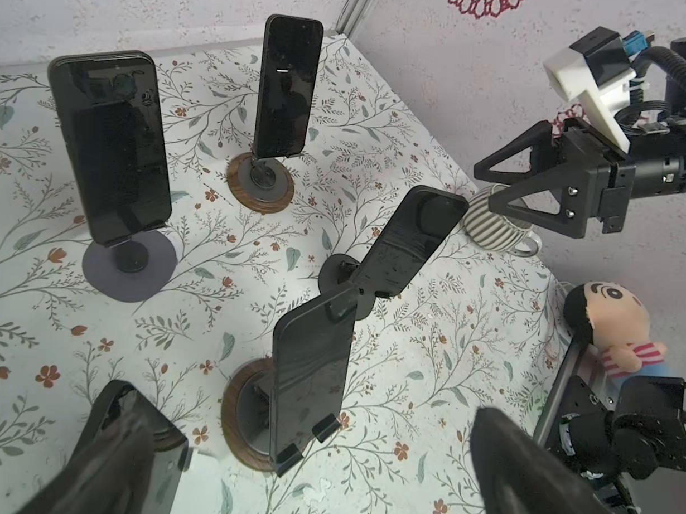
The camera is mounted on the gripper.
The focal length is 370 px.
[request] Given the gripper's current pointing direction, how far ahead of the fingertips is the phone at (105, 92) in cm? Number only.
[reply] 23.3
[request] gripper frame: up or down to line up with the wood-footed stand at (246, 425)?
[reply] down
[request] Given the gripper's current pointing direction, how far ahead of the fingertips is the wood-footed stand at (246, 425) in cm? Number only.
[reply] 17.0
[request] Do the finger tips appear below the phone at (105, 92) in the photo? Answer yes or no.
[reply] yes
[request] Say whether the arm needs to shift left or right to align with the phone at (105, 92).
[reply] left
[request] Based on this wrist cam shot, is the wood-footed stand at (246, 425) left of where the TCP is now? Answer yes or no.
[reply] yes
